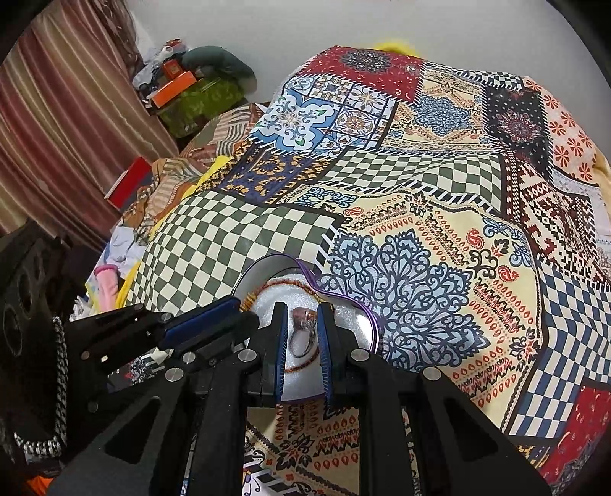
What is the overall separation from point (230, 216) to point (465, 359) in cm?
22.4

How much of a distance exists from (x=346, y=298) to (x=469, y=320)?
3.19 inches

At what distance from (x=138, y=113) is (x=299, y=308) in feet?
5.892

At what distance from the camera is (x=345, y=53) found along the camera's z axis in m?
0.387

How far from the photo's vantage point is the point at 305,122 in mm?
339

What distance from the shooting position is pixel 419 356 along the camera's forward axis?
11.7 cm

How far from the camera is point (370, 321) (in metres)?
0.116

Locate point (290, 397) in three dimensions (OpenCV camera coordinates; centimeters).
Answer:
(-0.4, 8.1, 11.5)

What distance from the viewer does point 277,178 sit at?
266 mm

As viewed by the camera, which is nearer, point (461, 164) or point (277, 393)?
point (277, 393)

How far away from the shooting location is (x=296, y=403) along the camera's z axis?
11.3 cm

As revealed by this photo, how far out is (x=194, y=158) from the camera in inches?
32.92

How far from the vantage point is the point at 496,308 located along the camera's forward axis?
0.104m

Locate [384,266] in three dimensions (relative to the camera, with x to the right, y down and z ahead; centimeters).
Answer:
(5.9, 0.9, 15.5)

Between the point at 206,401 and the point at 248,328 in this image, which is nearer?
the point at 206,401

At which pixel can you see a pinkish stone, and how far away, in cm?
(303, 327), 13.7 cm

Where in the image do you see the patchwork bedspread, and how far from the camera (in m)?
(438, 213), 0.168 m

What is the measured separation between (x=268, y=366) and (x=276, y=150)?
1.047ft

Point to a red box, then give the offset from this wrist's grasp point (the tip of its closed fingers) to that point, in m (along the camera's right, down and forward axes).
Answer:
(127, 179), offset (-0.807, -0.385, 0.739)

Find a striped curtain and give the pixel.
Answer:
(57, 133)

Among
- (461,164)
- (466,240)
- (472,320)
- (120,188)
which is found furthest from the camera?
(120,188)
